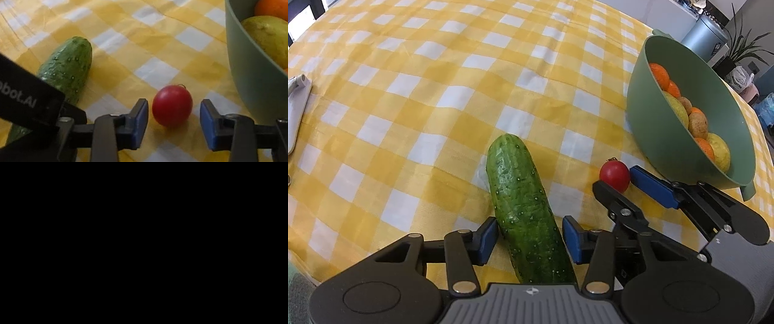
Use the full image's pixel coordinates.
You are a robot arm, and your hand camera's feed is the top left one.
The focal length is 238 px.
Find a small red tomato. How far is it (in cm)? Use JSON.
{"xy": [172, 105], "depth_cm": 15.2}
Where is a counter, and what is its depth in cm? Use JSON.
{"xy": [147, 0], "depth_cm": 29.2}
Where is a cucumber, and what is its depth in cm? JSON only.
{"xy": [67, 68], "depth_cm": 16.3}
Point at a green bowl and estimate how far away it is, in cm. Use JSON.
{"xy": [258, 75], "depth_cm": 12.1}
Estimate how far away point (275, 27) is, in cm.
16.2
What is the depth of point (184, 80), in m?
0.199
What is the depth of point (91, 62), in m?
0.208
